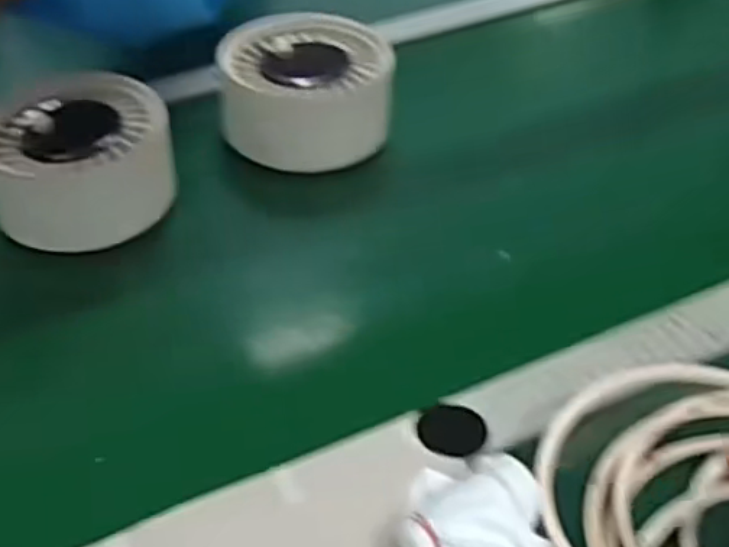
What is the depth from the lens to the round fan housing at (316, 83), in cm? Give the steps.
Opposite edges: (218, 93), (393, 93)
Physical span across the line of sight ~ 14.7 cm
Apparent span = 393 - 218 = 175 px
Focal length ~ 820 px
Depth = focal length * physical span / apparent span = 820 * 14.7 / 175 = 68.9 cm
